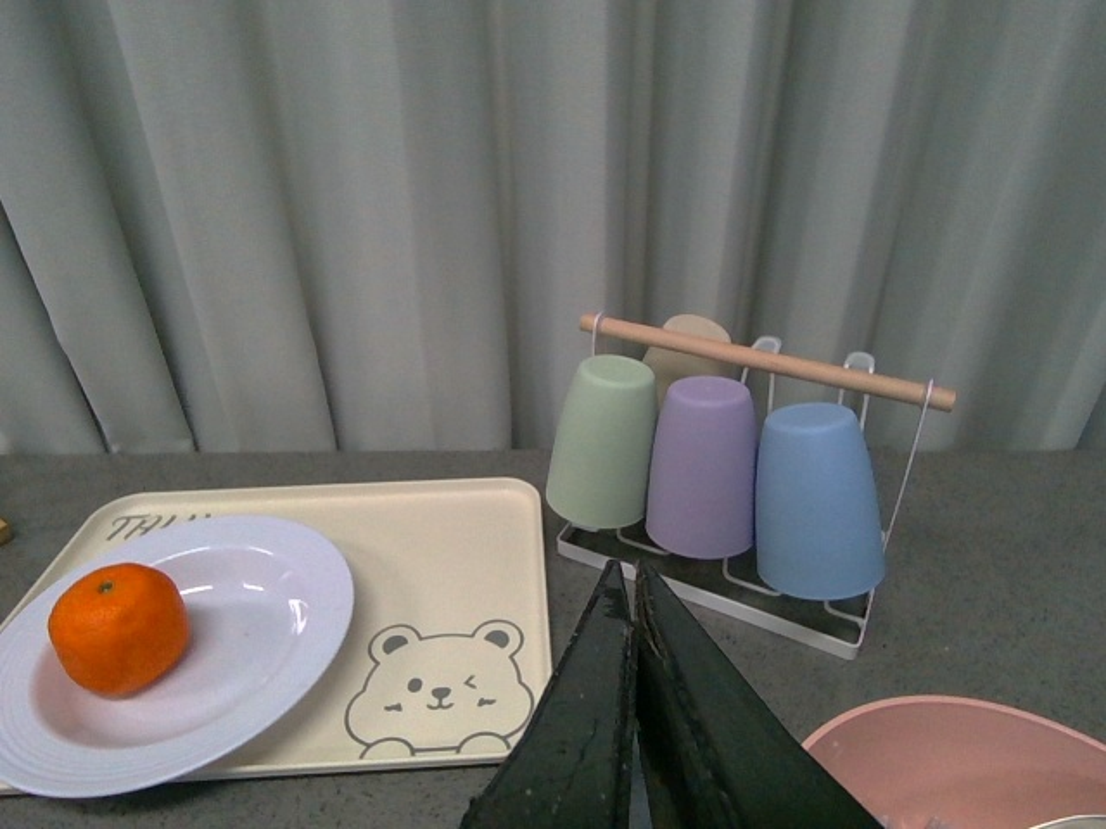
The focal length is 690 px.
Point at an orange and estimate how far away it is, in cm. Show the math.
Location: (116, 626)
Opposite edges: (92, 572), (148, 683)
Size in the image = √((148 − 92)² + (683 − 572)²) = 124 px
Physical size ≈ 7.6 cm
Depth = focal length × physical size ÷ size in the image = 690 × 7.6 ÷ 124 = 42.3 cm
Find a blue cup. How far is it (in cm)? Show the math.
Location: (819, 534)
Opposite edges: (808, 405), (823, 598)
Size in the image = √((823 − 808)² + (598 − 405)²) = 194 px
Physical size ≈ 11.6 cm
Depth = focal length × physical size ÷ size in the image = 690 × 11.6 ÷ 194 = 41.3 cm
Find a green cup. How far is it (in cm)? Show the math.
Location: (597, 482)
Opposite edges: (591, 527), (613, 354)
Size in the image = √((613 − 591)² + (527 − 354)²) = 174 px
Physical size ≈ 12.2 cm
Depth = focal length × physical size ÷ size in the image = 690 × 12.2 ÷ 174 = 48.4 cm
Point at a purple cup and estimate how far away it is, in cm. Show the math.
Location: (704, 444)
Opposite edges: (698, 558), (706, 377)
Size in the image = √((706 − 698)² + (558 − 377)²) = 181 px
Physical size ≈ 11.8 cm
Depth = focal length × physical size ÷ size in the image = 690 × 11.8 ÷ 181 = 45.0 cm
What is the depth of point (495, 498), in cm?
60.8
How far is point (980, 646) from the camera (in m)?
0.46
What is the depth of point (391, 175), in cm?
53.7
